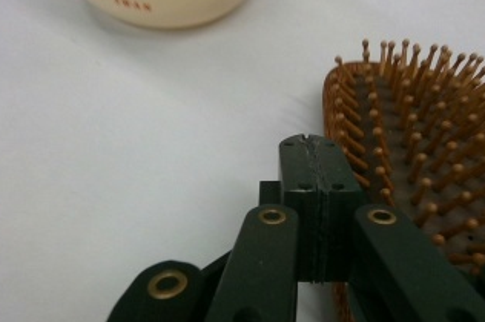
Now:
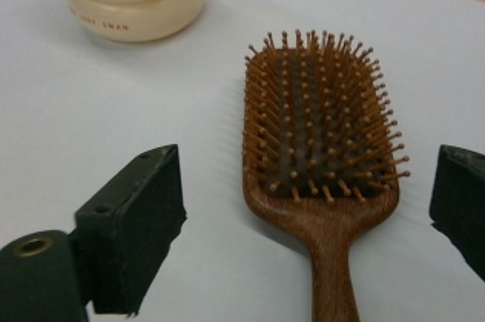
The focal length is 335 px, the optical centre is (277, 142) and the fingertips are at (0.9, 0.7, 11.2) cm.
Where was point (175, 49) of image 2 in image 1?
[214, 43]
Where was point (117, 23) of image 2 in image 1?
out of view
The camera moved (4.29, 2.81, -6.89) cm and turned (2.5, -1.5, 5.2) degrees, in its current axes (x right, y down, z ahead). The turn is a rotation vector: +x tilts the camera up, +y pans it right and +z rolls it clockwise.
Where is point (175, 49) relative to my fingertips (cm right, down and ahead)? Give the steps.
Match in image 1: (214, 43)
Lens distortion: small
With the camera's turn undone = (214, 43) rotated by (-2.5, 1.5, -5.2) degrees = (216, 65)
Shift in x = 216 - 175 = 41 px
Pixels from centre = 216 - 277 = -61 px
Depth = (focal length · move right - pixels from centre · move ahead) / shift = (335 · 4.29 - (-61) · (-6.89)) / 41 = (1437.15 - 420.29) / 41 = 1016.86 / 41 = 24.8 cm
Right of the camera = (x - centre x) · depth / focal length = (175 - 277) · 24.8 / 335 = -7.6 cm
Down from the camera = (y - centre y) · depth / focal length = (49 - 142) · 24.8 / 335 = -6.9 cm
Offset = (right, down, depth) - fingertips = (-7.6, -6.9, 24.8) - (0.9, 0.7, 11.2) = (-8.5, -7.6, 13.6) cm
If I closed now, would that point be between the fingertips? no
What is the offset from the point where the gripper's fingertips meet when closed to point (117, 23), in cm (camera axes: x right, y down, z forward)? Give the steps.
Match in image 1: out of view, so can't triangulate
Depth ≈ 23.2 cm
Right of the camera = (x - centre x) · depth / focal length = (117 - 277) · 23.2 / 335 = -11.1 cm
Down from the camera = (y - centre y) · depth / focal length = (23 - 142) · 23.2 / 335 = -8.2 cm
Offset = (right, down, depth) - fingertips = (-11.1, -8.2, 23.2) - (0.9, 0.7, 11.2) = (-12.0, -8.9, 12.0) cm
If I closed now, would that point be between the fingertips? no
